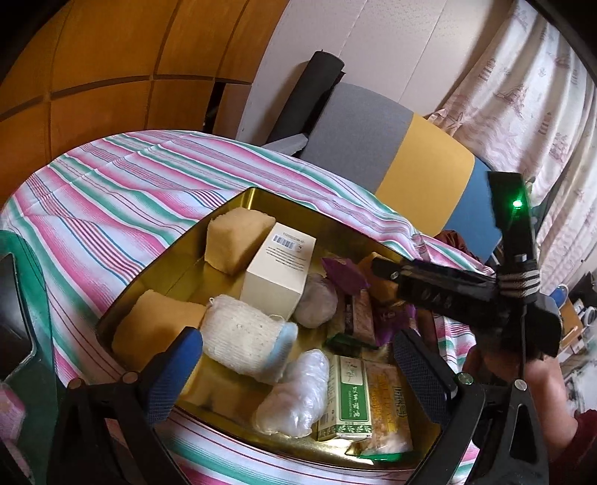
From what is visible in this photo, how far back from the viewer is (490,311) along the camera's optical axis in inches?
3.71

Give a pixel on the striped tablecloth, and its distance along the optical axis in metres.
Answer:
(111, 201), 0.247 metres

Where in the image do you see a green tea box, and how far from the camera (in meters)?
(349, 397), 0.146 meters

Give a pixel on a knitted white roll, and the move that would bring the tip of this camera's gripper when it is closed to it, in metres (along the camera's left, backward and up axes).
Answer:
[243, 337], offset (0.037, -0.018, -0.018)

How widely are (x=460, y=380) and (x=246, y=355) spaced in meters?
0.13

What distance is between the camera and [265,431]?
0.12 m

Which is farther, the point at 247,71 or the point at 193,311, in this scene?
the point at 247,71

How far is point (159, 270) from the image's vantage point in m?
0.17

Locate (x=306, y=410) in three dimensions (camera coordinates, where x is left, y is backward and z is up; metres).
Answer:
(-0.006, -0.126, -0.097)

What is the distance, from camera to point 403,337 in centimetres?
9.7

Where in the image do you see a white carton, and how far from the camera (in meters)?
(278, 272), 0.197 meters

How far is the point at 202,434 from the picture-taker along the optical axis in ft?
0.40

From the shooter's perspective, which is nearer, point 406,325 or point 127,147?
point 406,325

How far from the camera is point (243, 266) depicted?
0.25 metres

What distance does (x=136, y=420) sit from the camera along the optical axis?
4.3 centimetres

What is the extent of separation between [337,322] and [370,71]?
4.173ft

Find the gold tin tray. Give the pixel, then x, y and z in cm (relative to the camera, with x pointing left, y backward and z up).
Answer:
[179,261], at (11.4, -20.1, -0.1)

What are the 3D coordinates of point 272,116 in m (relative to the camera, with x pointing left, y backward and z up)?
(0.145, -1.158, 0.845)

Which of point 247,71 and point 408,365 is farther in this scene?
point 247,71

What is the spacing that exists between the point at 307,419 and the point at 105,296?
205 millimetres

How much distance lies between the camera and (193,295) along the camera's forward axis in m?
0.21

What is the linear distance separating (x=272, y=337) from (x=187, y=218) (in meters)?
0.22
